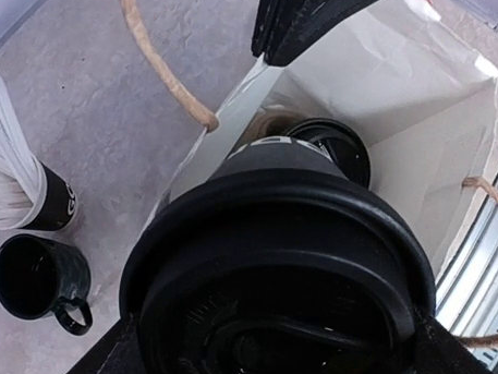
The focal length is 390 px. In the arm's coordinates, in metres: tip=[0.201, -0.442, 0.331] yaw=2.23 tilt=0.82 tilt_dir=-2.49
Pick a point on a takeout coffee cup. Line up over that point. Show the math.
Takeout coffee cup: pixel (278, 293)
Where the gripper would land: (272, 333)
Error right in the image ≈ 0.001 m
Error up in the image ≈ 0.012 m
Image right, in the arm's axes = (cos(yaw), sin(yaw)) = (cos(2.23), sin(2.23)) = (-0.612, 0.790)
Image up, in the arm's axes = (-sin(yaw), cos(yaw)) = (-0.790, -0.612)
Move = error right * image right + error up * image up = 0.001 * (-0.612, 0.790) + 0.012 * (-0.790, -0.612) = (-0.010, -0.007) m
Target = tip + move = (0.201, -0.442) + (-0.010, -0.007) = (0.191, -0.449) m
Distance to move = sqrt((-0.010)^2 + (-0.007)^2) = 0.012 m
Already lined up (within 0.02 m)? 0.012 < 0.02, so yes
